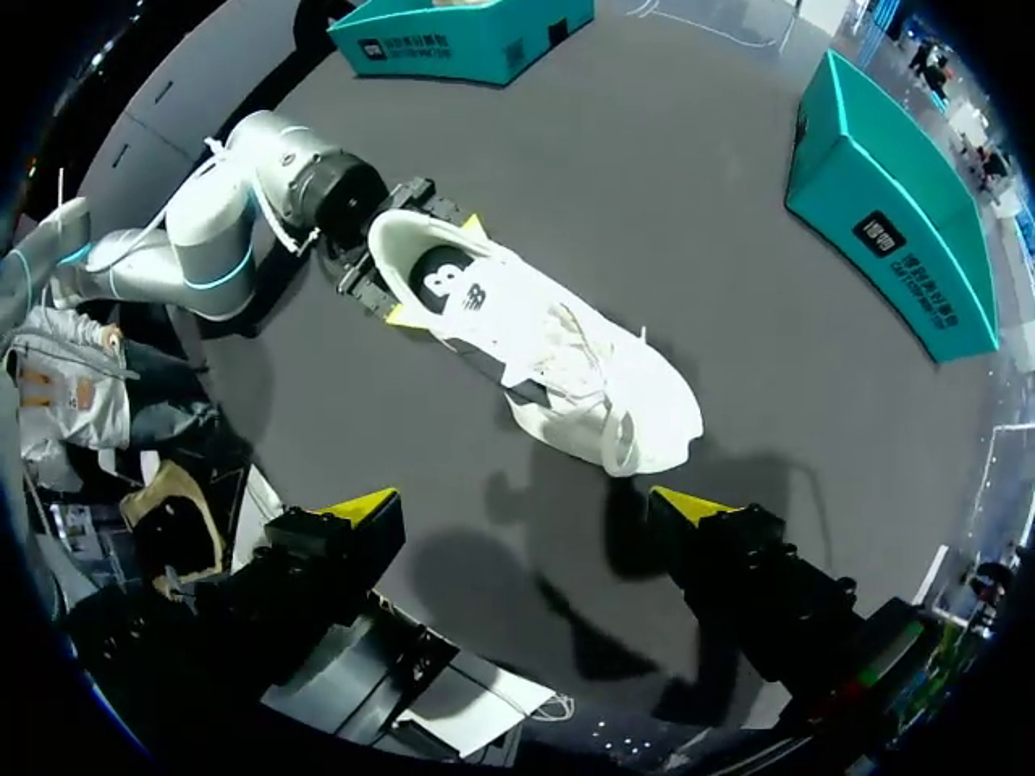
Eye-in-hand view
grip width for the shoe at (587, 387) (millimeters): 77
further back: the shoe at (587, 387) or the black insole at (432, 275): black insole
